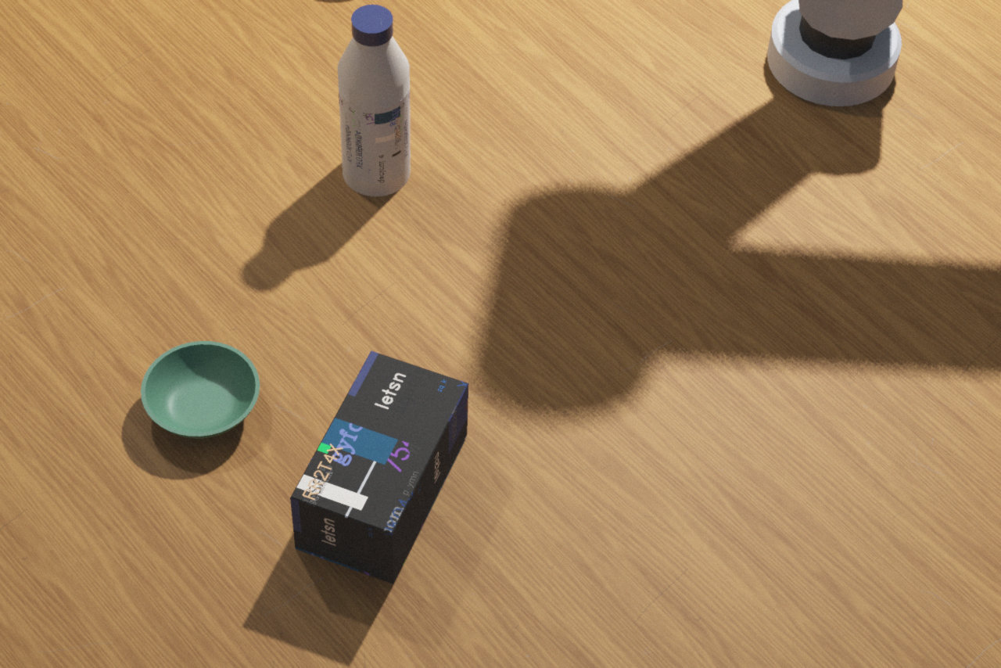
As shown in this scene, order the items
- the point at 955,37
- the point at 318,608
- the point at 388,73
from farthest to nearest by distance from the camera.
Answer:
the point at 955,37 > the point at 388,73 > the point at 318,608

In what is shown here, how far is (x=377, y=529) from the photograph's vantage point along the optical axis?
4.229 feet

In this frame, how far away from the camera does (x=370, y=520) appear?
50.82 inches

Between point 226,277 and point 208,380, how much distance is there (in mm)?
99

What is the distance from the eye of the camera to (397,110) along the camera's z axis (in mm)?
1483

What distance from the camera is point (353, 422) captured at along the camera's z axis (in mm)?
1337

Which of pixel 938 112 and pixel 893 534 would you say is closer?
pixel 893 534

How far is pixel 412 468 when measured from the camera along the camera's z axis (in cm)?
131.6

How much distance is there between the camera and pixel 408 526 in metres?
1.324

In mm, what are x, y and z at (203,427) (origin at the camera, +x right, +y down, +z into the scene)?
(-209, 66, 1405)

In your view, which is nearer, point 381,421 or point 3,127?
point 381,421

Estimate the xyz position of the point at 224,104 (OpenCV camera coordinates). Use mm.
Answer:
(-222, -184, 1603)

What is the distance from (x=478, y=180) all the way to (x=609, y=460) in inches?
10.95

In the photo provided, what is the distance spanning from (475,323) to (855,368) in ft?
0.918

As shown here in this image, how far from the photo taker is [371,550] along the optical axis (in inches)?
51.65

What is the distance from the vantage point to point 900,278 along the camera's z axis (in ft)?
4.963

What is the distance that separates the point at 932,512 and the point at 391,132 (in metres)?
0.483
